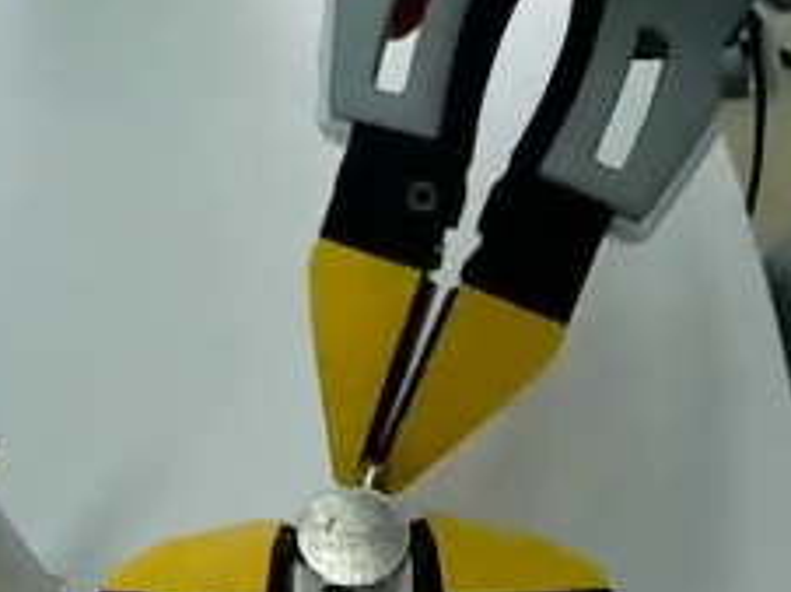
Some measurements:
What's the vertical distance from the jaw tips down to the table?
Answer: I'd estimate 6.4 centimetres.
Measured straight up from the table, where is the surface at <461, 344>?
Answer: Its height is 8.2 centimetres.
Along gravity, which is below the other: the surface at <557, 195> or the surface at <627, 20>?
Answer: The surface at <557, 195> is lower.
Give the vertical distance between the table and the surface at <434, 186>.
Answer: It's 10.3 centimetres up.
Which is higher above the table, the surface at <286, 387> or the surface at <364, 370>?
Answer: It's the surface at <364, 370>.
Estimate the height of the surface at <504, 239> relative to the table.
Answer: It's 9.8 centimetres up.
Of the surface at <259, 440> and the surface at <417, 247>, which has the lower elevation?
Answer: It's the surface at <259, 440>.
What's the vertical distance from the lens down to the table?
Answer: The camera is at 18.1 centimetres.
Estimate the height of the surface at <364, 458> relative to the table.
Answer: It's 5.9 centimetres up.
